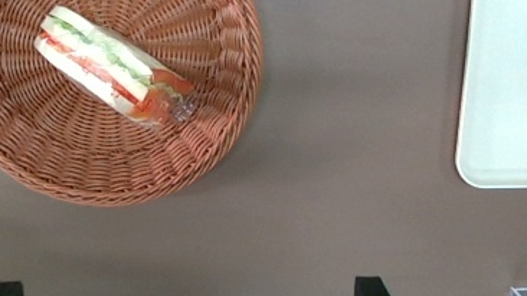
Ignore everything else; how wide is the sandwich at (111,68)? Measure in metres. Approximately 0.051 m.
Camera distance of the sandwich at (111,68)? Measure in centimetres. 46.0 cm.
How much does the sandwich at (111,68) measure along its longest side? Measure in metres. Approximately 0.166 m.
